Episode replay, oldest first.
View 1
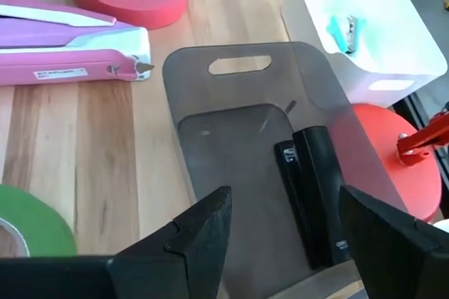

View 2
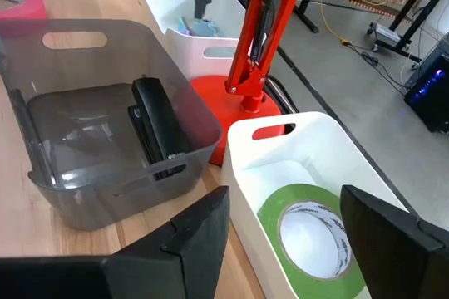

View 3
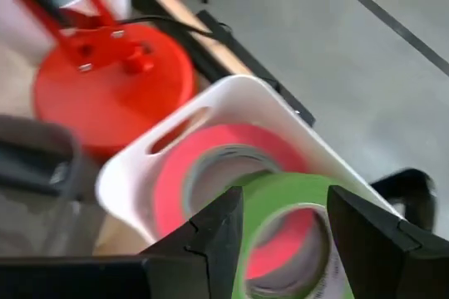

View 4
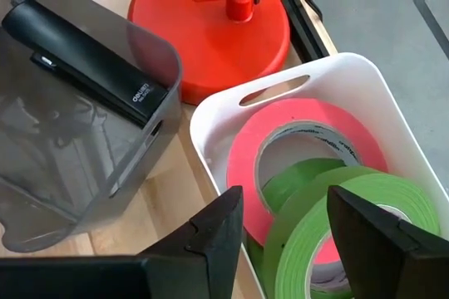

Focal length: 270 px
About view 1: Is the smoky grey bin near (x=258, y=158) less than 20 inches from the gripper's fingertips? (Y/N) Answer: Y
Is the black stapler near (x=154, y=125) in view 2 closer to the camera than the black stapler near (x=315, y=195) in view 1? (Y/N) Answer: N
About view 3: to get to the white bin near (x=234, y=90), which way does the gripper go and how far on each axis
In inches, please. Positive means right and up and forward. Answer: [-1.4, +1.0, +5.0]
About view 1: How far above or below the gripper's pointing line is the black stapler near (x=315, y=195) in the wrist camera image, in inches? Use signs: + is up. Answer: -2.3
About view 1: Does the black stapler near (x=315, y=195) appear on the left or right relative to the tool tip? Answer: right
